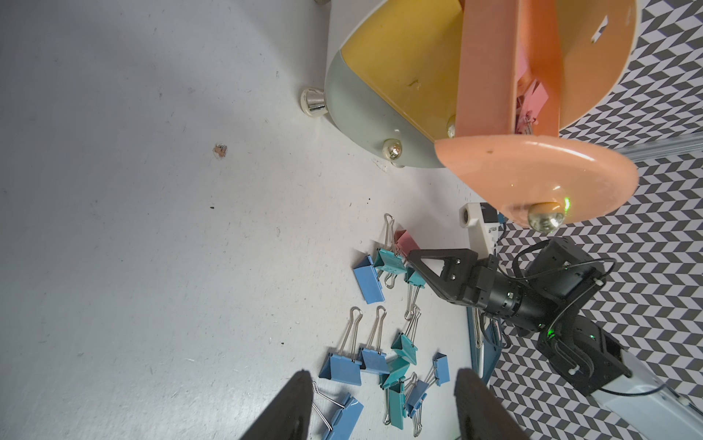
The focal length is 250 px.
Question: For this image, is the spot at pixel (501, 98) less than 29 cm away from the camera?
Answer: Yes.

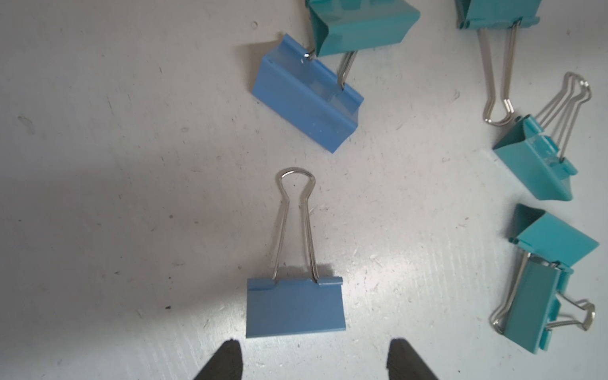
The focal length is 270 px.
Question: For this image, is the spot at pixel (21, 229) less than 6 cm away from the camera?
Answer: No.

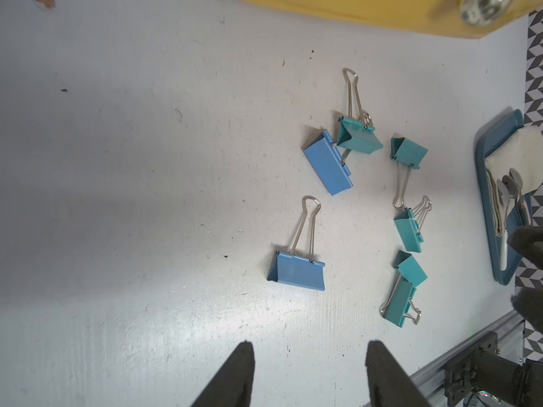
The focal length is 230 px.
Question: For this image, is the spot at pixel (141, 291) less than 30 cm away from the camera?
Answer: Yes.

